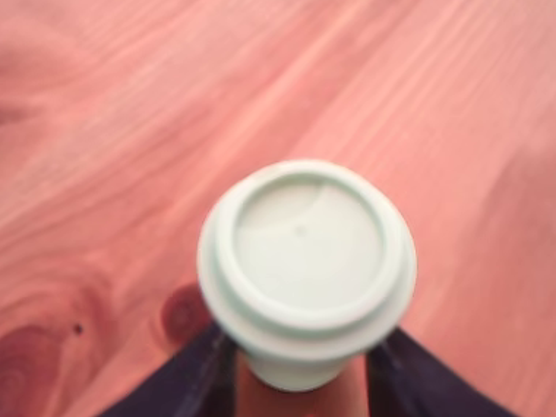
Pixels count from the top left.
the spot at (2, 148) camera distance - 15.6 cm
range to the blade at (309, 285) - no blade visible
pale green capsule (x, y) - (306, 265)
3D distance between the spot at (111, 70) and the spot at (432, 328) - 10.3 cm
